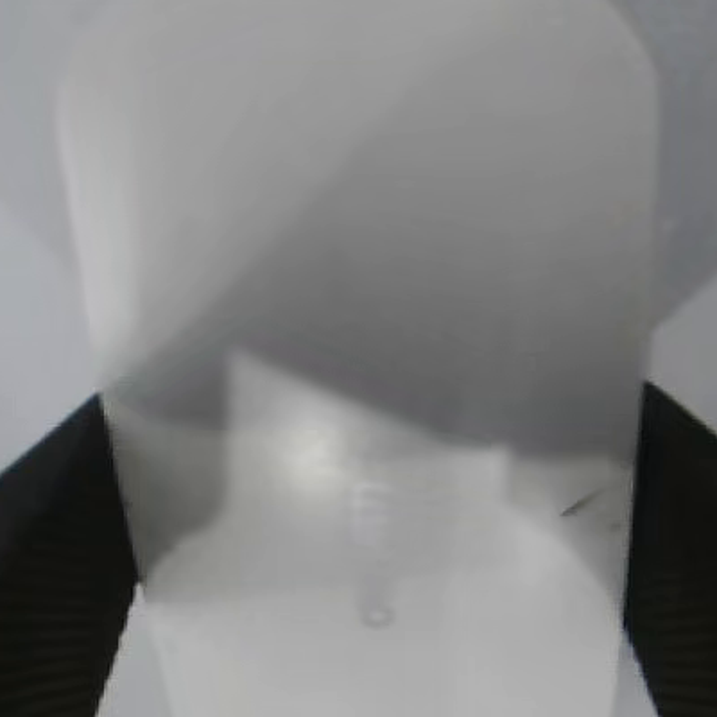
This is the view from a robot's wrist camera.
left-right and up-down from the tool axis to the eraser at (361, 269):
0.1 cm left, 3.3 cm up
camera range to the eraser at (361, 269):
9.4 cm
